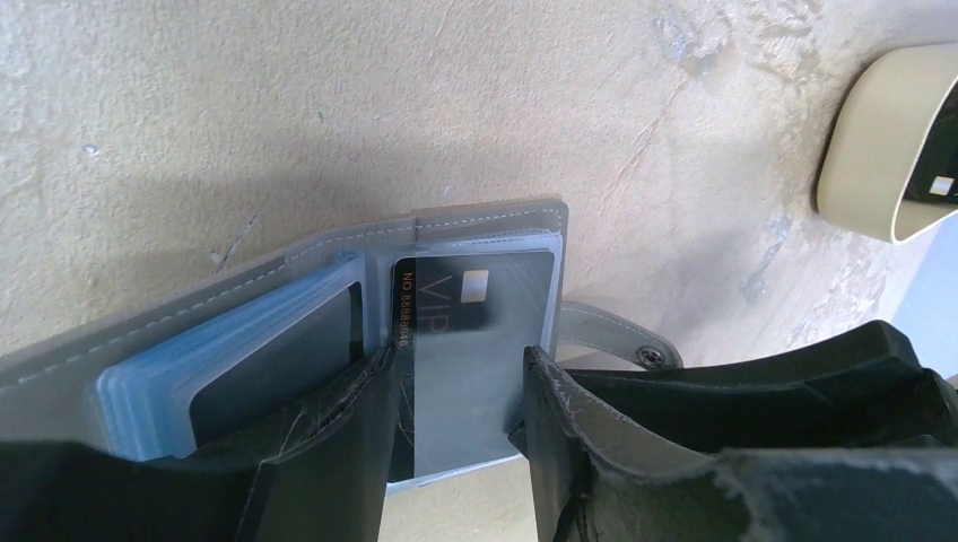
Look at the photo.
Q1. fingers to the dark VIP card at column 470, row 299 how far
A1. From the end effector fingertips to the dark VIP card at column 470, row 299 it is 0.018 metres.

